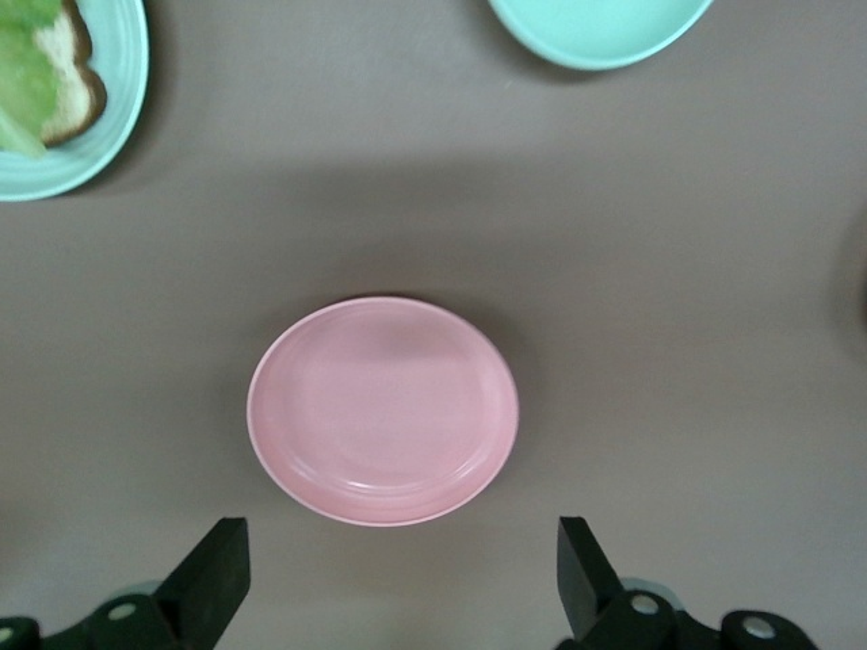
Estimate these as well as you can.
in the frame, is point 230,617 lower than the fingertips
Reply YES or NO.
YES

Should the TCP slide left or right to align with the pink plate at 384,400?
Left

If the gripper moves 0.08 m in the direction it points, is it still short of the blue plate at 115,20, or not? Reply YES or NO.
YES

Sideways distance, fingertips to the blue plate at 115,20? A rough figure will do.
Left: 0.17 m

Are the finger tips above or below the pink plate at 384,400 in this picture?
Below

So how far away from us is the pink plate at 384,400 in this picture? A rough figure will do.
0.40 m

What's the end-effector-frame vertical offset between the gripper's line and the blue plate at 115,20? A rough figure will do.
Up: 0.22 m

